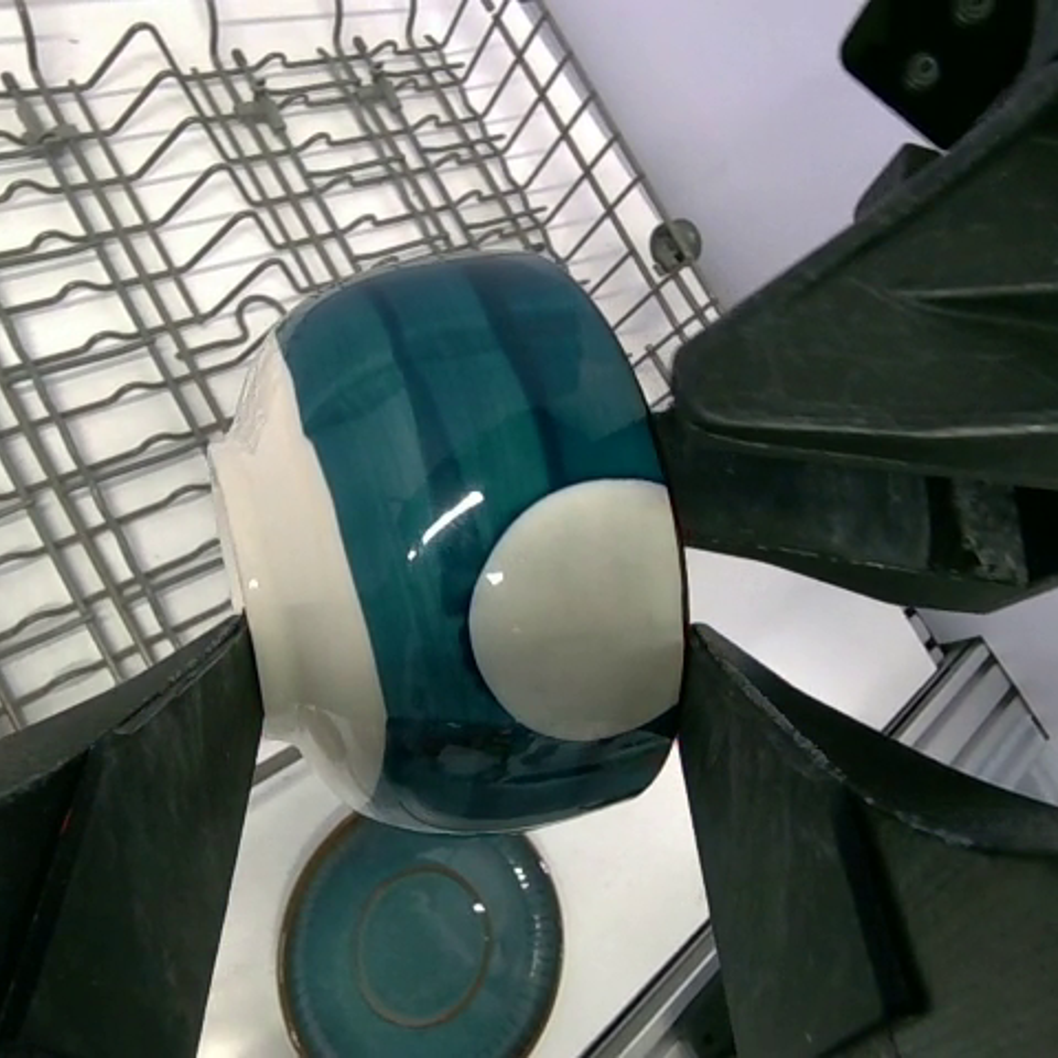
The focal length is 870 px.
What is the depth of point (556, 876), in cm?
45.0
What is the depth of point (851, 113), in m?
0.554
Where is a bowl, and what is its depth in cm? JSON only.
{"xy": [448, 488], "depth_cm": 12.1}
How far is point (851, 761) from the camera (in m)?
0.085
